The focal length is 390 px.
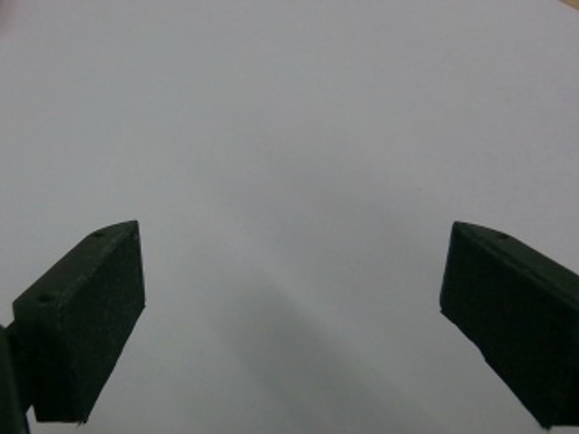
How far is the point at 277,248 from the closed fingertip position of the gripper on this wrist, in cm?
4.7

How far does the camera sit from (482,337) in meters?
0.089

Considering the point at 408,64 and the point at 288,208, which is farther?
the point at 408,64

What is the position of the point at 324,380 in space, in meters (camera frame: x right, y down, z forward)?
(0.012, 0.056, 0.136)

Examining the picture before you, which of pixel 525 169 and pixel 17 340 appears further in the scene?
pixel 525 169

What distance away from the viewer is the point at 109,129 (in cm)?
17.5

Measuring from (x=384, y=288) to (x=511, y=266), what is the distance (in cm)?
8.2

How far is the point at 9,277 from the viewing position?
13.1 centimetres

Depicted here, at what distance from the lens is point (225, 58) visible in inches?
8.51

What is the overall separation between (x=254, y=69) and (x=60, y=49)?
10.3 centimetres

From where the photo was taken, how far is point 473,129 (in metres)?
0.223

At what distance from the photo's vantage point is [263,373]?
0.435 feet

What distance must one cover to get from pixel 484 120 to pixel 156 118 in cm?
17.8

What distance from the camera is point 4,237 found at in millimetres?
138

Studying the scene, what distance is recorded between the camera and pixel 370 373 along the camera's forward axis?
0.140 metres

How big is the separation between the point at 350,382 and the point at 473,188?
0.380 feet

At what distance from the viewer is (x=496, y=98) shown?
243mm

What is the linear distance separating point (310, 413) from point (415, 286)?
0.216 feet

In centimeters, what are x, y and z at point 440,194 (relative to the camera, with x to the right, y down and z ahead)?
(7.1, -1.1, 19.2)

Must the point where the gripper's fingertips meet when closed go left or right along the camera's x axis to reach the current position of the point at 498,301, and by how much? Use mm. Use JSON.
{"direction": "right", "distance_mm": 43}

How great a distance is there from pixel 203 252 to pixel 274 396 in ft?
0.191

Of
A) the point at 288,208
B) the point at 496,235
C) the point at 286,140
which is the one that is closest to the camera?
the point at 496,235

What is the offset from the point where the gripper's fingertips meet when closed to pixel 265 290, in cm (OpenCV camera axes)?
(-0.9, 2.1, 3.6)

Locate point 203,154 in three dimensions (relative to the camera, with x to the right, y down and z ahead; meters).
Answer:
(-0.039, -0.029, 0.177)

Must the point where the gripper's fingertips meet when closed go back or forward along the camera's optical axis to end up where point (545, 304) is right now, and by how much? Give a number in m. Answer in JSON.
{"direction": "back", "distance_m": 0.040}

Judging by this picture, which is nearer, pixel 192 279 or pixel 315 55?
pixel 192 279

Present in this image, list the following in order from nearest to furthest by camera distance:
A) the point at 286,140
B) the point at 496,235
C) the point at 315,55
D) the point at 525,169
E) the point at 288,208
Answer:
the point at 496,235 → the point at 288,208 → the point at 286,140 → the point at 525,169 → the point at 315,55
